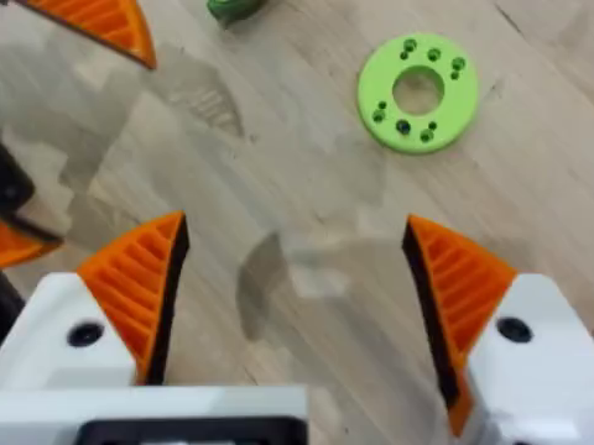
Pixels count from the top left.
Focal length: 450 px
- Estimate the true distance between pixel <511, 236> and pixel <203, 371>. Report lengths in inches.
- 10.5 inches
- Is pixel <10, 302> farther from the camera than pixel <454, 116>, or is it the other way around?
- Pixel <10, 302>
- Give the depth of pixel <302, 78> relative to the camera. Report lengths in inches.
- 14.4 inches
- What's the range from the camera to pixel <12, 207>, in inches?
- 14.9 inches
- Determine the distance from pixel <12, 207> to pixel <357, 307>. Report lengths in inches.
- 11.8 inches
